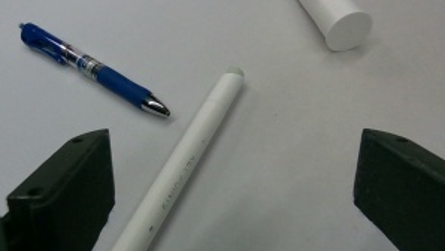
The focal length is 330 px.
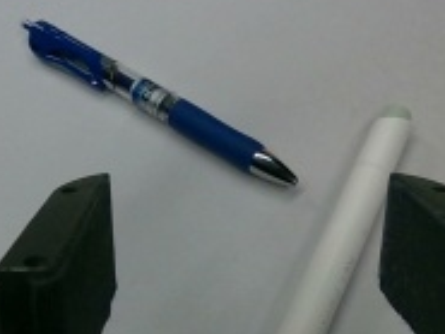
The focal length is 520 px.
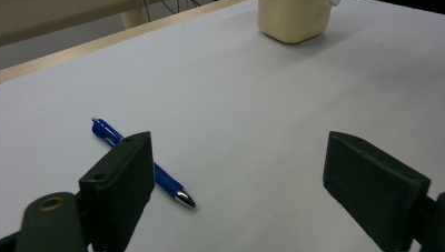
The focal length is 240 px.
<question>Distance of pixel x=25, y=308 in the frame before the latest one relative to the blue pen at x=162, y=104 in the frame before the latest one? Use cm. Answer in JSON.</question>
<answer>{"value_cm": 14.0}</answer>
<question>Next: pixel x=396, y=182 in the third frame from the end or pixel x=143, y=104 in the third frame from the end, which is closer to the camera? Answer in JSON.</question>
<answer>{"value": "pixel x=396, y=182 in the third frame from the end"}</answer>
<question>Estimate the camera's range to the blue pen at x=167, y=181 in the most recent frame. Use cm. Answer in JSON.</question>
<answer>{"value_cm": 18.6}</answer>
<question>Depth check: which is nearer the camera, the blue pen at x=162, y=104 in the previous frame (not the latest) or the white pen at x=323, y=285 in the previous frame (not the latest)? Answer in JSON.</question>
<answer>{"value": "white pen"}</answer>
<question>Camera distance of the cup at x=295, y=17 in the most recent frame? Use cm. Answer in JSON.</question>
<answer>{"value_cm": 31.4}</answer>
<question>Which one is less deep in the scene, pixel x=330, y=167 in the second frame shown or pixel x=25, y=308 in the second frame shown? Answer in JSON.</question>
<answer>{"value": "pixel x=25, y=308 in the second frame shown"}</answer>
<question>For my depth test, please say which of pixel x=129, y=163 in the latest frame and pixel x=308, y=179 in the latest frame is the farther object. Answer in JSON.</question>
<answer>{"value": "pixel x=308, y=179 in the latest frame"}</answer>
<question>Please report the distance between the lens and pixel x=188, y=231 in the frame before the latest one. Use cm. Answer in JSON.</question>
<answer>{"value_cm": 18.0}</answer>
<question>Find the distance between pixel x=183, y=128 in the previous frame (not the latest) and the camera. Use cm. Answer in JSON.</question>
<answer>{"value_cm": 19.6}</answer>
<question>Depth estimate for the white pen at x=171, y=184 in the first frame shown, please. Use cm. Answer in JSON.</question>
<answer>{"value_cm": 14.8}</answer>
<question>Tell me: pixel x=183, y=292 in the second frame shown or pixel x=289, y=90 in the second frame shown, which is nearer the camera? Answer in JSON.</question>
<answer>{"value": "pixel x=183, y=292 in the second frame shown"}</answer>
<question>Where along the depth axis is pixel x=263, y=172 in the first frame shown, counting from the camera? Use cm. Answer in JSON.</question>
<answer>{"value_cm": 15.8}</answer>
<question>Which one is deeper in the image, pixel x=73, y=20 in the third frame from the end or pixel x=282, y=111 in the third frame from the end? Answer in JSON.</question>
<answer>{"value": "pixel x=73, y=20 in the third frame from the end"}</answer>
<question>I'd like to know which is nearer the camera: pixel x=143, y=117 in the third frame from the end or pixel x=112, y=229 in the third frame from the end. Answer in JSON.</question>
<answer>{"value": "pixel x=112, y=229 in the third frame from the end"}</answer>
